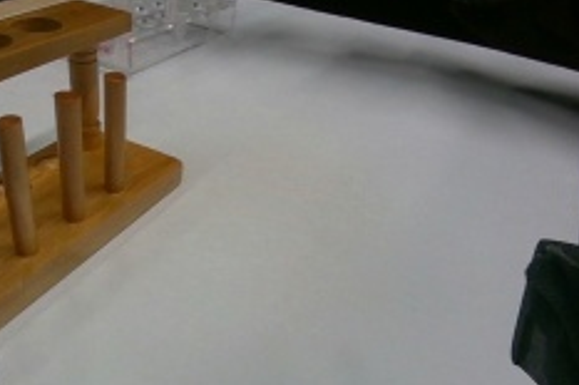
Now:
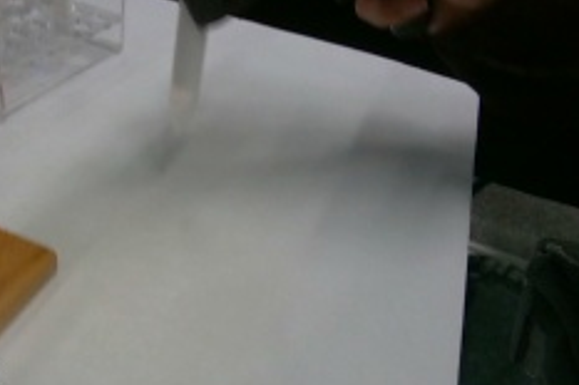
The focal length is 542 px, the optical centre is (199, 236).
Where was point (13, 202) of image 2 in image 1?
[141, 135]
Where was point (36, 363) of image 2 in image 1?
[165, 246]
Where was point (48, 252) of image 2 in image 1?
[176, 161]
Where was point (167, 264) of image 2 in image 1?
[282, 186]
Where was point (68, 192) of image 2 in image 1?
[188, 130]
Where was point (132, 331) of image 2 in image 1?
[252, 230]
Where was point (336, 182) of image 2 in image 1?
[444, 136]
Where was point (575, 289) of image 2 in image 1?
on the gripper
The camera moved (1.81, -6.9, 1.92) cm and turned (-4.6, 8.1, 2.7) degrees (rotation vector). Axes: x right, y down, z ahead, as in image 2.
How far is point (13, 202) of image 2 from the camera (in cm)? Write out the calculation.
In image 1: (141, 135)
Lens distortion: small
Corrected for the turn = (141, 135) rotated by (4.6, -8.1, -2.7) degrees = (54, 91)
Parallax in y = 91 − 202 = -111 px
Pixels from centre = 91 − 236 = -145 px
Depth = (focal length × move down − pixels from centre × move ahead) / parallax = (542 × (-6.9) − (-145) × 1.92) / (-111) = (-3739.8 − (-278.4)) / (-111) = -3461.4 / (-111) = 31.2 cm
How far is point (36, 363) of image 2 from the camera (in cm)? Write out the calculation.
In image 1: (165, 246)
Lens distortion: small
Corrected for the turn = (165, 246) rotated by (4.6, -8.1, -2.7) degrees = (86, 206)
Parallax in y = 206 − 363 = -157 px
Pixels from centre = 206 − 236 = -30 px
Depth = (focal length × move down − pixels from centre × move ahead) / parallax = (542 × (-6.9) − (-30) × 1.92) / (-157) = (-3739.8 − (-57.6)) / (-157) = -3682.2 / (-157) = 23.5 cm
